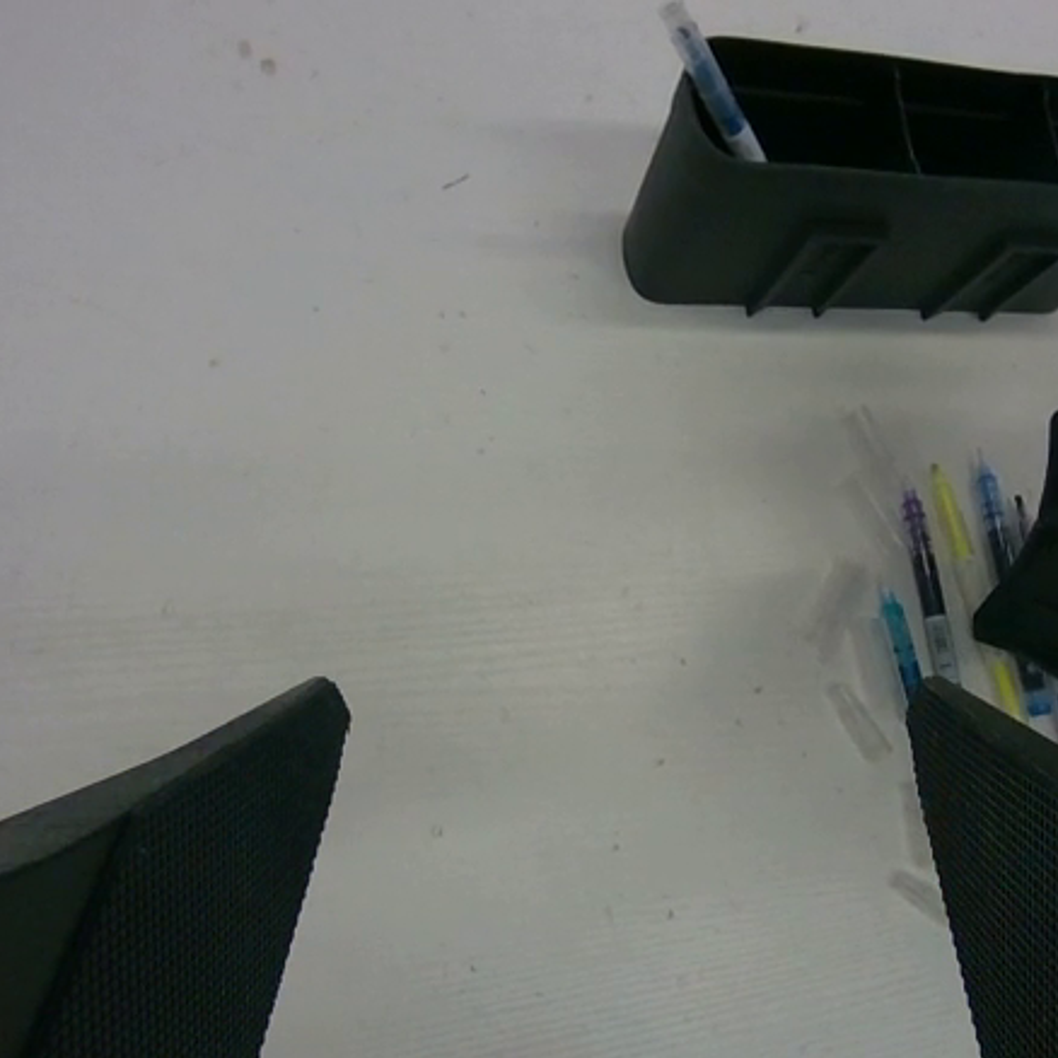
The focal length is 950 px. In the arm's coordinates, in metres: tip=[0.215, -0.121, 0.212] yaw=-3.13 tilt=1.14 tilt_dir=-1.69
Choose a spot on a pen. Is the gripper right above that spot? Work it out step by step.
Pen: at (687, 37)
Going straight down, the gripper lands at: (477, 808)
Error right in the image ≈ 0.041 m
Error up in the image ≈ 0.236 m
Image right, in the arm's axes = (cos(yaw), sin(yaw)) = (cos(-3.13), sin(-3.13)) = (-1.000, -0.012)
Image up, in the arm's axes = (-sin(yaw), cos(yaw)) = (0.012, -1.000)
Move = error right × image right + error up × image up = 0.041 × (-1.000, -0.012) + 0.236 × (0.012, -1.000) = (-0.038, -0.236) m
New position = tip + move = (0.215, -0.121) + (-0.038, -0.236) = (0.177, -0.357) m
Distance to move = √((-0.038)² + (-0.236)²) = 0.239 m
Lined up (within 0.02 m)? 0.239 ≥ 0.02, so no
